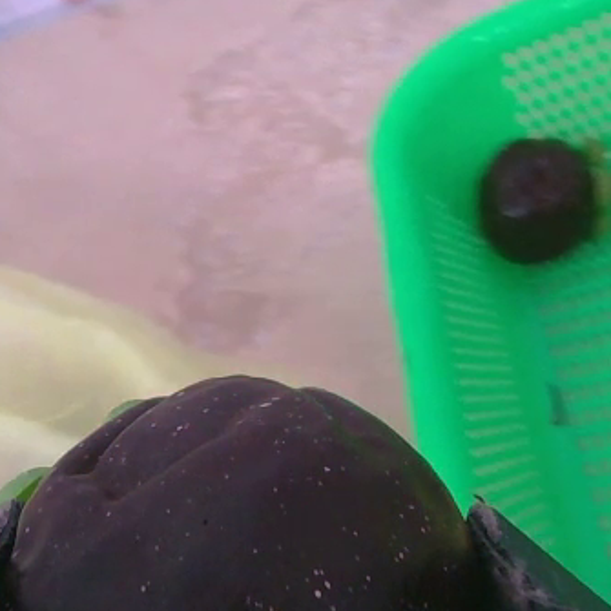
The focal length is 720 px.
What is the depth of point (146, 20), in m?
0.67
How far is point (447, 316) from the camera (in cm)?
30.0
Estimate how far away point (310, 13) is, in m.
0.55
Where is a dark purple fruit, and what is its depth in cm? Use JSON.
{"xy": [245, 564], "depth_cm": 6.6}
